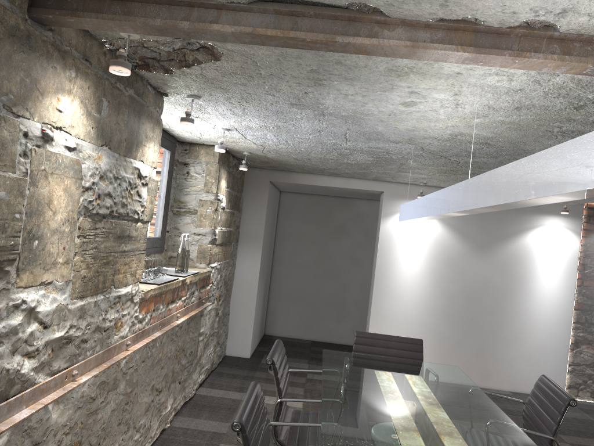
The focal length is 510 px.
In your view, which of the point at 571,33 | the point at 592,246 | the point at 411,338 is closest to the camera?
the point at 571,33

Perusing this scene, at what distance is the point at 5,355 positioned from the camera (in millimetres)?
1616

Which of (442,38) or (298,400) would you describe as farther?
(298,400)

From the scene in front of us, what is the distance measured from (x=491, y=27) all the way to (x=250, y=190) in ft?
14.6

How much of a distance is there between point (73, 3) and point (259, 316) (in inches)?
200

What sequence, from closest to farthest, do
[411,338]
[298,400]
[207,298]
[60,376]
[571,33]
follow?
[571,33] < [60,376] < [298,400] < [411,338] < [207,298]

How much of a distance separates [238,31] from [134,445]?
8.02 feet

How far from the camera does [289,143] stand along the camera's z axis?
3976 mm

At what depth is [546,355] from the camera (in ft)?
18.5

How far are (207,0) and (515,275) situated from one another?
5053 millimetres

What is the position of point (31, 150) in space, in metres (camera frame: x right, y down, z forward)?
(-0.86, -0.23, 1.67)

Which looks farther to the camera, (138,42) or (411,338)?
(411,338)

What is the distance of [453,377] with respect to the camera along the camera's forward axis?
10.2 feet

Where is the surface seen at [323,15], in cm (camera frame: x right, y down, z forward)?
(8, -63, 156)

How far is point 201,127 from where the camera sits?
371 cm

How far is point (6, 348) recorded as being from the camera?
1.62m

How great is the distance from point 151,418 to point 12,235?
204cm

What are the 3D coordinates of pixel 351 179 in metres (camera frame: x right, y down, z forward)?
(0.62, -0.49, 5.78)

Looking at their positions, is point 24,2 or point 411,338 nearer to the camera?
point 24,2

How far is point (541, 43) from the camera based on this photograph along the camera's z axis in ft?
5.04

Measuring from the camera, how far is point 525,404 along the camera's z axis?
2932mm

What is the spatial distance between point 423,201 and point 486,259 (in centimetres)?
338

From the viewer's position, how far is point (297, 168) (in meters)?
5.51
